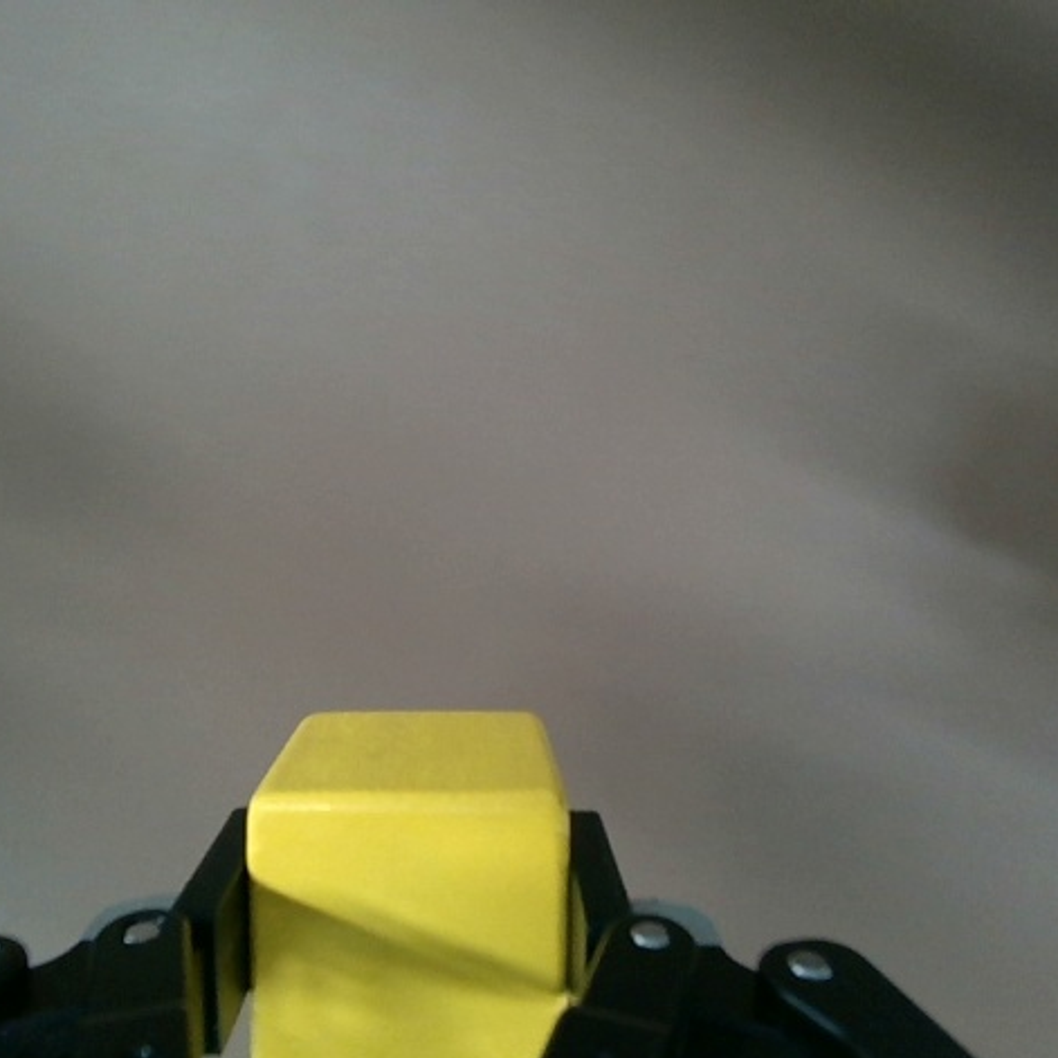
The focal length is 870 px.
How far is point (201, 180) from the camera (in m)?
0.47
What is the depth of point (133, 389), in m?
0.49
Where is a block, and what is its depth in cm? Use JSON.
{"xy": [407, 830], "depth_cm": 13.0}
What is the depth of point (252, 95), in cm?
45.6
